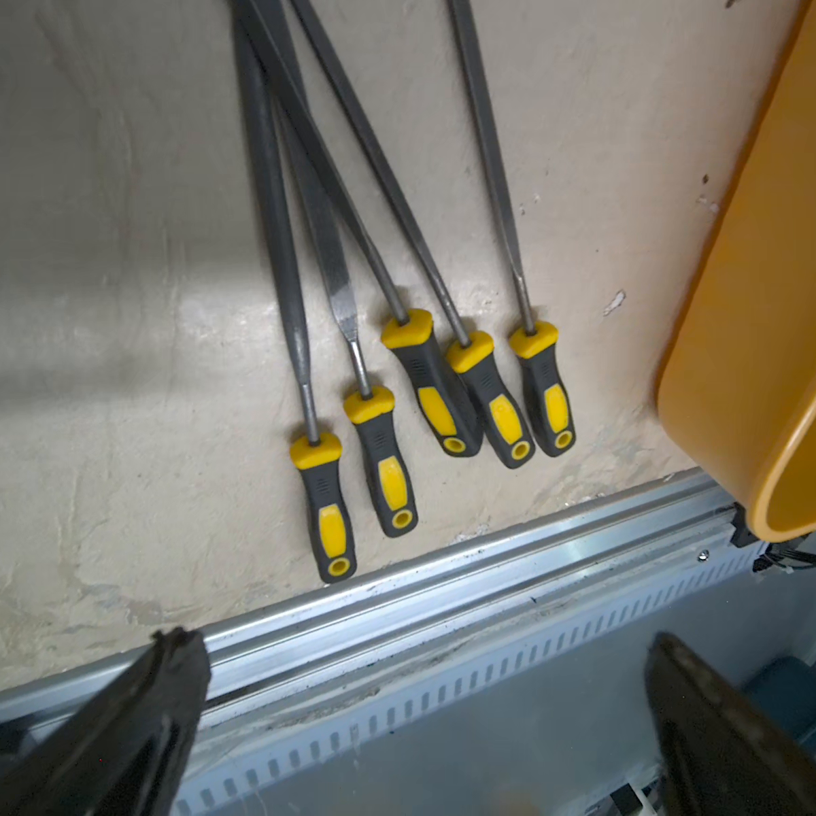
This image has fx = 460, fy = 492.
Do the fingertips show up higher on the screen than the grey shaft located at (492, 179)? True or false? False.
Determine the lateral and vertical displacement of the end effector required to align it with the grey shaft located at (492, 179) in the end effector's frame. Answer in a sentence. Lining the jaws up with the grey shaft located at (492, 179) requires a translation of 0.8 inches right and 3.2 inches up.
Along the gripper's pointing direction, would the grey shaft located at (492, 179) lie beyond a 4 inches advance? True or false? False
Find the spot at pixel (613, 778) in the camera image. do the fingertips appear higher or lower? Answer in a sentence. In the camera image, the fingertips appear higher than the spot at pixel (613, 778).
